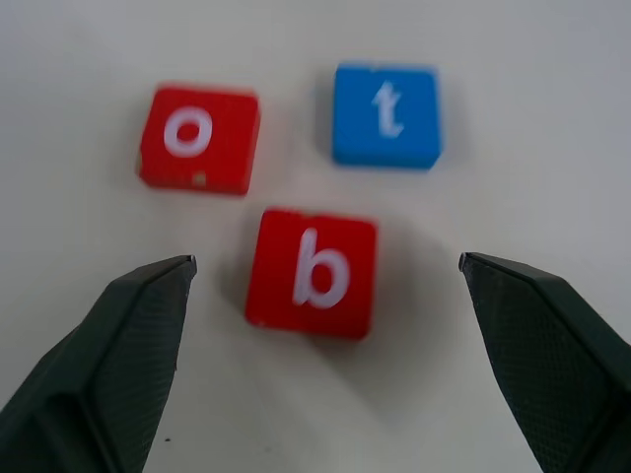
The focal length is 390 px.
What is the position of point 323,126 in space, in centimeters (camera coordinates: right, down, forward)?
(0.5, -3.7, 13.0)

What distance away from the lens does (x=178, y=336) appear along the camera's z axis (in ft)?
0.289

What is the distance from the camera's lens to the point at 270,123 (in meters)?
0.129

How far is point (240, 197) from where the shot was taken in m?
0.121

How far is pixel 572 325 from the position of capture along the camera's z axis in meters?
0.063

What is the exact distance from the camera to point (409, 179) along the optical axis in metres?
0.125

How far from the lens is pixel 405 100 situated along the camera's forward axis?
0.119 meters

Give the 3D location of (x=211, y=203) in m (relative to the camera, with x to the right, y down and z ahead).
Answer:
(-0.031, -0.010, 0.120)

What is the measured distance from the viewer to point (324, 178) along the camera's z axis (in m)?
0.124

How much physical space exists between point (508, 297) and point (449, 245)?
0.039m

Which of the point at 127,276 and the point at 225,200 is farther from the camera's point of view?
the point at 225,200

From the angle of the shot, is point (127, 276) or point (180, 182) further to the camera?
point (180, 182)

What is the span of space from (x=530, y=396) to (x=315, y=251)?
0.057m

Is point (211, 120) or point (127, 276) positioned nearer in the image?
point (127, 276)

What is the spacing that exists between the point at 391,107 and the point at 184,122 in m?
0.062

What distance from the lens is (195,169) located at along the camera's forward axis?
0.111 meters

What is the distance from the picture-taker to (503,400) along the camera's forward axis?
0.320 feet

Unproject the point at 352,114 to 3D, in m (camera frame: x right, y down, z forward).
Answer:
(0.013, -0.037, 0.117)

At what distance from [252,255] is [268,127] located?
0.044 m

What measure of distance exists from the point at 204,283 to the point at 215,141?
0.042m

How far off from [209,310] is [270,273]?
0.073ft
